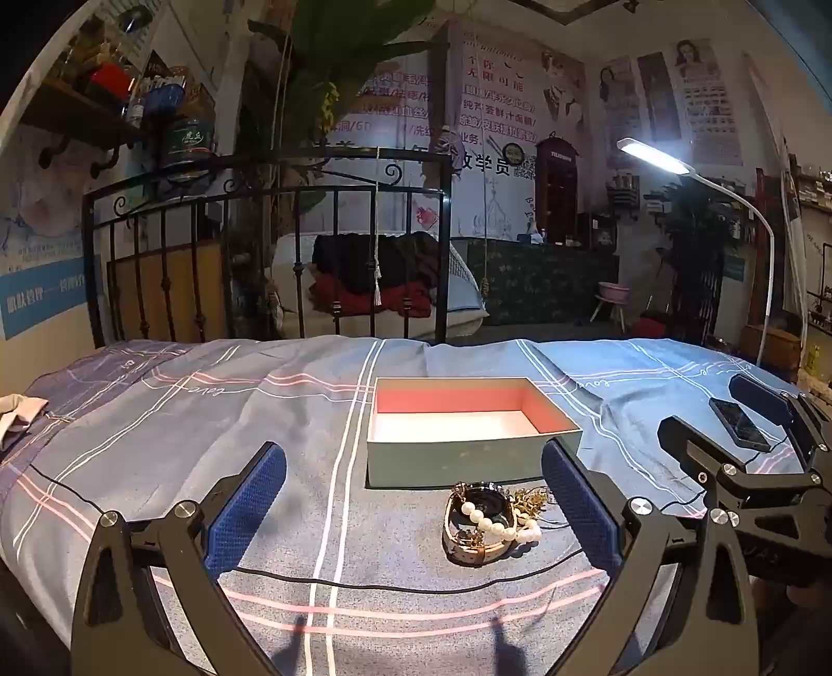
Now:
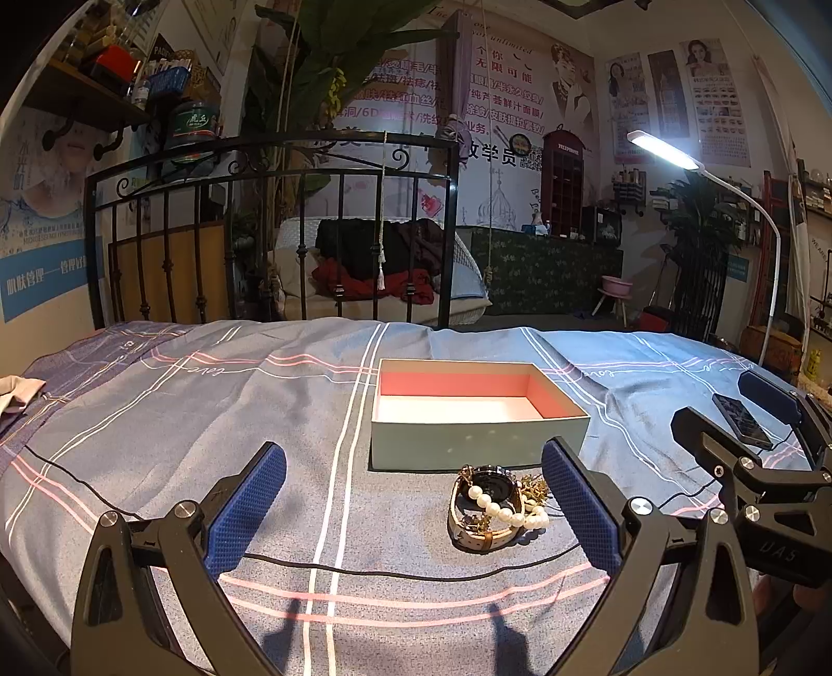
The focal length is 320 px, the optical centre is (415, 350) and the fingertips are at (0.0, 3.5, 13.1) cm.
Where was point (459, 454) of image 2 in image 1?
[454, 470]
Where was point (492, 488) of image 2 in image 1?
[485, 503]
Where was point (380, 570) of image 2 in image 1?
[377, 584]
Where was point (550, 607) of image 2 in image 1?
[541, 618]
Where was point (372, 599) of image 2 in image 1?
[369, 612]
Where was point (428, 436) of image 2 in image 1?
[423, 453]
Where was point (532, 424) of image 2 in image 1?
[525, 439]
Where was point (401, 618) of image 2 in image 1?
[397, 629]
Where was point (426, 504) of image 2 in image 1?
[422, 519]
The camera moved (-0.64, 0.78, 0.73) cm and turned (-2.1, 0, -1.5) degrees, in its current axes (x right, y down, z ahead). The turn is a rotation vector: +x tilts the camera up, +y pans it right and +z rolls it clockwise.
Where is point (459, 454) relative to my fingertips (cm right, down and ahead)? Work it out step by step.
Same point in image 1: (454, 470)
Lens distortion: small
With the camera's turn undone = (454, 470) rotated by (2.1, 0, 1.5) degrees = (451, 458)
Shift in x = 451 − 459 = -8 px, too small to triangulate
Depth ≈ 25.7 cm
Right of the camera ≈ 3.7 cm
Down from the camera ≈ 8.7 cm
Offset = (right, down, depth) − fingertips = (3.7, 8.7, 25.7) − (0.0, 3.5, 13.1) = (3.7, 5.2, 12.6) cm
Between the fingers? no
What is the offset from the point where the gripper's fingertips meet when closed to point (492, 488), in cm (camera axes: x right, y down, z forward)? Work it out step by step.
Same point in image 1: (485, 503)
Lens distortion: large, but it has little effect on this depth
With the camera's turn undone = (485, 503) rotated by (2.1, 0, 1.5) degrees = (480, 491)
Shift in x = 480 − 492 = -12 px
Pixels from centre = 480 − 415 = 65 px
Depth = (focal length × move right − pixels from centre × move ahead) / shift = (320 × (-0.64) − 65 × 0.73) / (-12) = (-204.8 − 47.45) / (-12) = -252.25 / (-12) = 21.0 cm
Right of the camera ≈ 5.5 cm
Down from the camera ≈ 9.9 cm
Offset = (right, down, depth) − fingertips = (5.5, 9.9, 21.0) − (0.0, 3.5, 13.1) = (5.5, 6.4, 7.9) cm
Between the fingers? no
